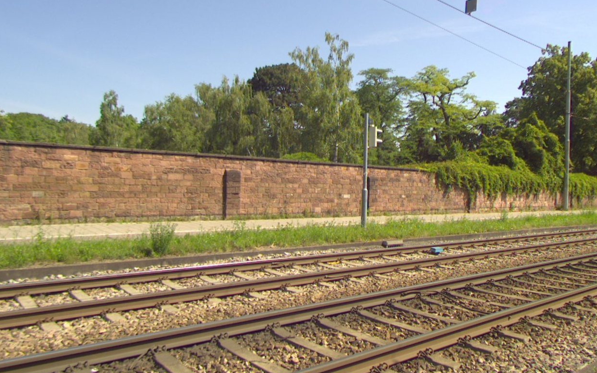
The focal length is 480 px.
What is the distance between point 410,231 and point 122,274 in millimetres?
8546

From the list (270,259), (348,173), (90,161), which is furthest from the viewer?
(348,173)

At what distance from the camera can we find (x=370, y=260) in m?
9.99

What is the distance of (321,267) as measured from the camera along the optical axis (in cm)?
903

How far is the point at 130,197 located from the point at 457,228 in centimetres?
975

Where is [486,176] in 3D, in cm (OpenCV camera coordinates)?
(1002, -52, 2533)

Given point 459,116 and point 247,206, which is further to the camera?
point 459,116

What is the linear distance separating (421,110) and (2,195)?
49.0 metres

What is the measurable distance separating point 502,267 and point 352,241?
3557mm

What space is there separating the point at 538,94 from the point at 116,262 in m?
58.8

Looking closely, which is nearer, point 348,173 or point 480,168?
point 348,173

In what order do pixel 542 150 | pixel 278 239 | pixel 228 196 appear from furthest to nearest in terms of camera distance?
1. pixel 542 150
2. pixel 228 196
3. pixel 278 239

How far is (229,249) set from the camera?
9.45 meters

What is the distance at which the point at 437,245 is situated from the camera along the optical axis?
1214 cm

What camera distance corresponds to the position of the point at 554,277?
8397mm

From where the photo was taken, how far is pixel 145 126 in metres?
68.1

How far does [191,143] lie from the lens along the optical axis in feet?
206

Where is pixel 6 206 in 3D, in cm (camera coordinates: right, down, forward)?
(-727, 49, 1208)

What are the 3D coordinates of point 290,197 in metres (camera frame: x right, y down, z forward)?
(-0.30, 0.39, 17.56)

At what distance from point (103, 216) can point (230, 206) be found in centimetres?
403

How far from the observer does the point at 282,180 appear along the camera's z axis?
686 inches

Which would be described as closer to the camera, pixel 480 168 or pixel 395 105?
pixel 480 168

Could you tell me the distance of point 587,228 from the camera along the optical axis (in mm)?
18320
